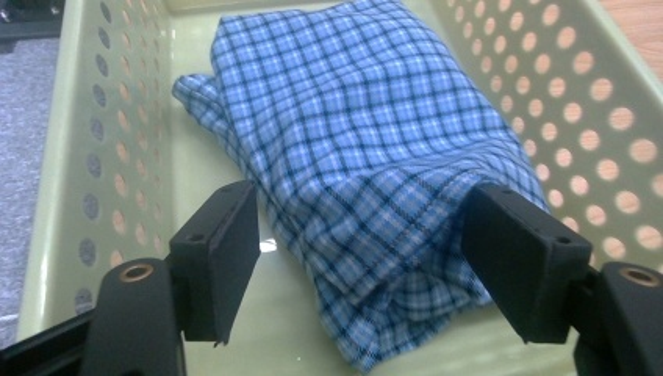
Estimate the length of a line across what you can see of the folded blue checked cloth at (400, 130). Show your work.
Physical size ≈ 11.9 cm
Endpoints: (269, 216), (472, 83)
Apparent size = √((472 - 269)² + (216 - 83)²) = 243 px
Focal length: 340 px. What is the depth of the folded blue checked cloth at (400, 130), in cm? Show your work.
Depth = focal length · physical size / apparent size = 340 · 11.9 / 243 = 16.7 cm
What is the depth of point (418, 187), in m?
0.127
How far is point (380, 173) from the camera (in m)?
0.135
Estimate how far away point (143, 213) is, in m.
0.149
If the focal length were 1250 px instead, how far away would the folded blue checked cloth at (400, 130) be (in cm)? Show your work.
Depth = focal length · physical size / apparent size = 1250 · 11.9 / 243 = 61.2 cm
